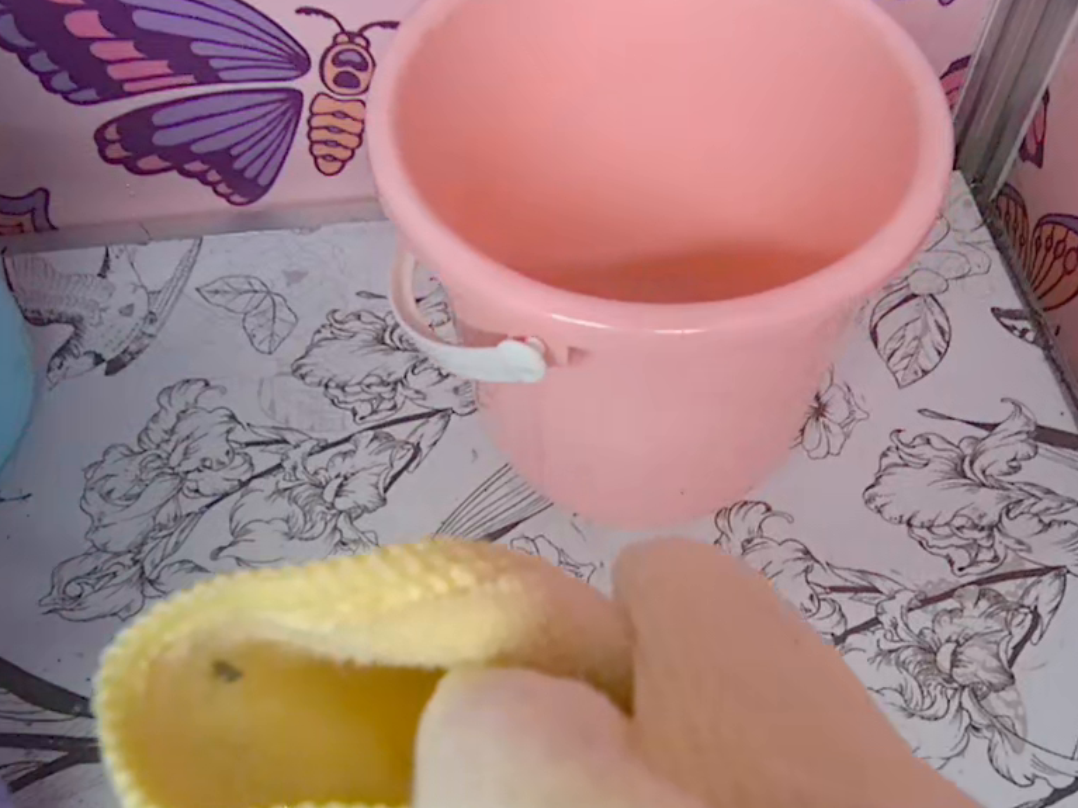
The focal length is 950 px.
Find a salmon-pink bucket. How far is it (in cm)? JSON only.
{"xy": [657, 115], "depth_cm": 45.1}
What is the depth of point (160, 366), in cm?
51.3
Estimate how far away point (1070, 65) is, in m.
0.548
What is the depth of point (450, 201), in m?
0.380
